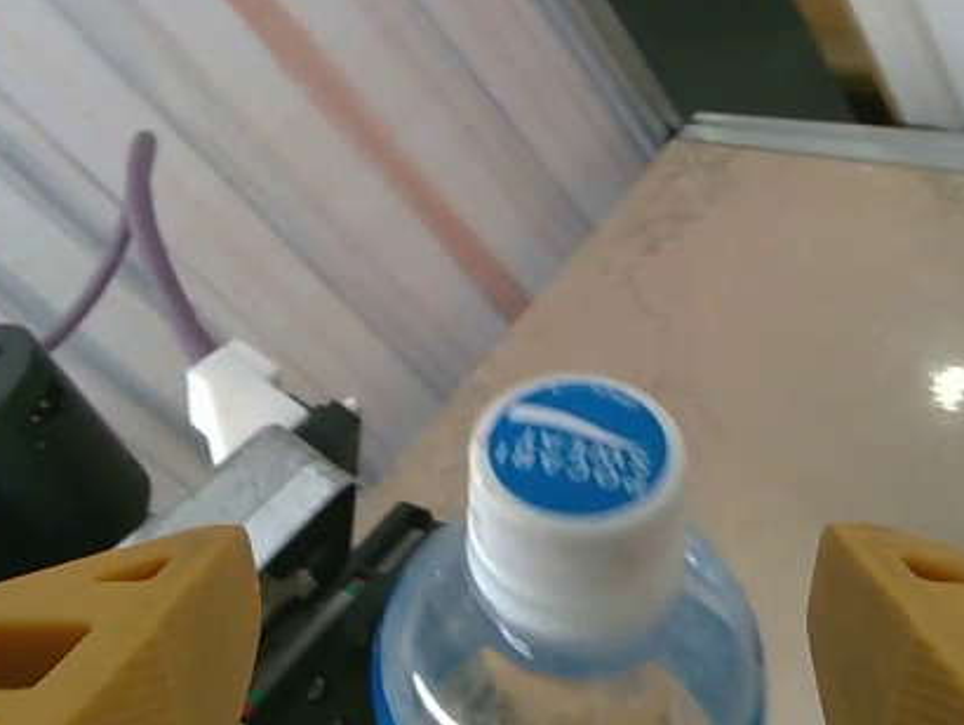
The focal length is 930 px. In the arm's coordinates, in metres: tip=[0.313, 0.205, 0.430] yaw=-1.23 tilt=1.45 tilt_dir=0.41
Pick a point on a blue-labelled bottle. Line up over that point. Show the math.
Blue-labelled bottle: at (572, 655)
Going straight down, the gripper lands: below the image
Gap right in the image ≈ -0.016 m
Gap up in the image ≈ 0.013 m
Image right, in the arm's axes = (cos(yaw), sin(yaw)) = (cos(-1.23), sin(-1.23)) = (0.334, -0.942)
Image up, in the arm's axes = (-sin(yaw), cos(yaw)) = (0.942, 0.334)
Move = gap right · image right + gap up · image up = -0.016 · (0.334, -0.942) + 0.013 · (0.942, 0.334) = (0.007, 0.019) m
Goal = tip + move = (0.313, 0.205) + (0.007, 0.019) = (0.320, 0.224) m
Length of the move = √(0.007² + 0.019²) = 0.02025 m
Lined up before moving (within 0.02 m)? 0.02025 ≥ 0.02, so no
